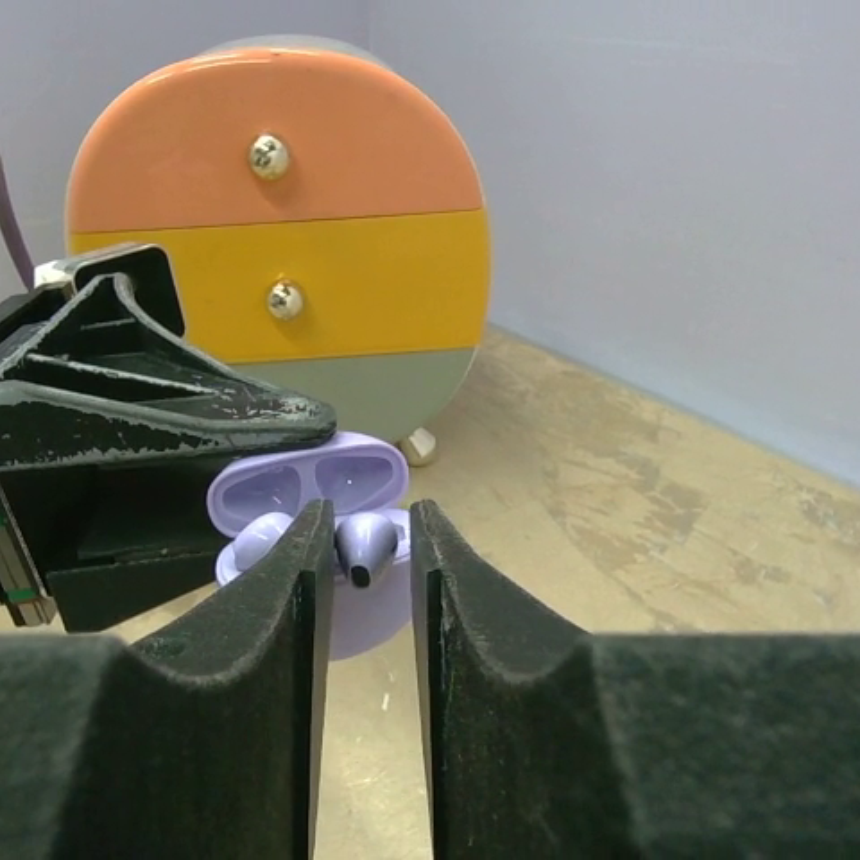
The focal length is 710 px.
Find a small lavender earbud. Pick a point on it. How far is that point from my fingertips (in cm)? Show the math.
Where the fingertips would meet: at (371, 514), depth ≈ 15.0 cm
Small lavender earbud: at (368, 538), depth ≈ 14.6 cm
Ahead = object depth − fingertip depth = 14.6 − 15.0 = -0.4 cm
Right of the fingertips ≈ -0.1 cm
Down from the fingertips ≈ 0.5 cm
Straight-line distance = √(ahead² + right² + down²) = √((-0.4)² + (-0.1)² + 0.5²) = 0.6 cm
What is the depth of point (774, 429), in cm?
50.1
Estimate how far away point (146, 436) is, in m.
0.161
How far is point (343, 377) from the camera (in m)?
0.415
